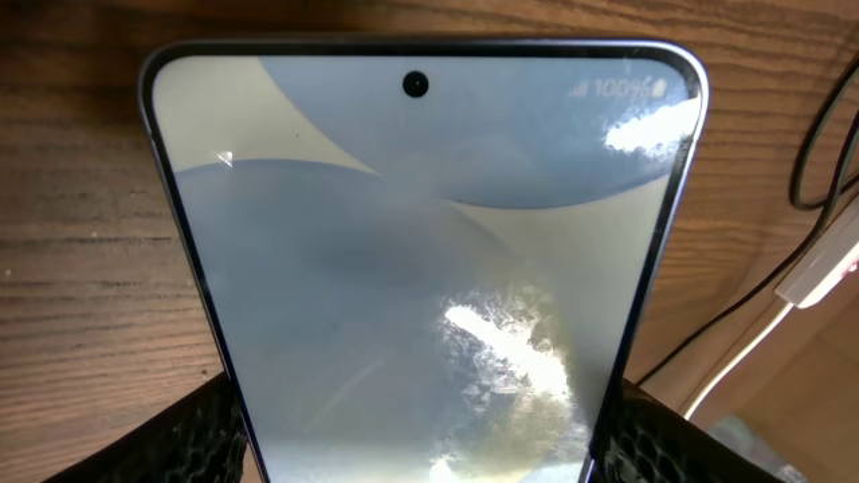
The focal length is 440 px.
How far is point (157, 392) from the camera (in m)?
0.145
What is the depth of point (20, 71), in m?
0.084
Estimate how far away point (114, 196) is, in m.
0.105
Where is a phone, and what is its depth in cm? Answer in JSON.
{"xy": [424, 183], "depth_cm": 6.4}
